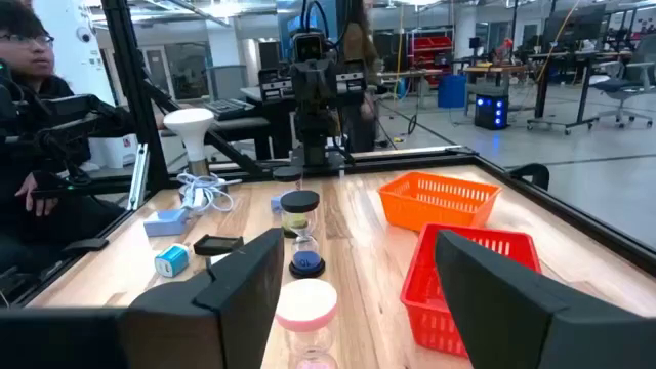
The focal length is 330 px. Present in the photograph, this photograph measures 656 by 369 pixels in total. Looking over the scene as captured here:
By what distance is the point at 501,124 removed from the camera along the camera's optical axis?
443.3 cm

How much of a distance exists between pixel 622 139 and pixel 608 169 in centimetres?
102.9

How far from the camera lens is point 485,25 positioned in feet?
14.204

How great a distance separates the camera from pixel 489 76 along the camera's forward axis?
15.250ft

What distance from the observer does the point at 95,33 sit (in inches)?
106.93

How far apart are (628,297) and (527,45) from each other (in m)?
4.912

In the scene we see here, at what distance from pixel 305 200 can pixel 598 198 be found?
3.073 meters

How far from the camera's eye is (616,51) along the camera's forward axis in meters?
3.958

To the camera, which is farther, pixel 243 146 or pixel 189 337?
pixel 243 146

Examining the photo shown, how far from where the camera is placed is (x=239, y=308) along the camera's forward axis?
6.8cm

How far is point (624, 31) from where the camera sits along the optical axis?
157.81 inches

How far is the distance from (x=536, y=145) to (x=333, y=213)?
408.7 centimetres

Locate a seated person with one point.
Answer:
(31, 154)

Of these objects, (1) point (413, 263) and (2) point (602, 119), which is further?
(2) point (602, 119)

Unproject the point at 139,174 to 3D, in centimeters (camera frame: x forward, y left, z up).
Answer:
(69.1, 39.4, 2.4)

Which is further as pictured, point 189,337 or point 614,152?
point 614,152

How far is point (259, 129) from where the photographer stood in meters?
1.230

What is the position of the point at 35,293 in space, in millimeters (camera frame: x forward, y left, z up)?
(406, 361, -132)
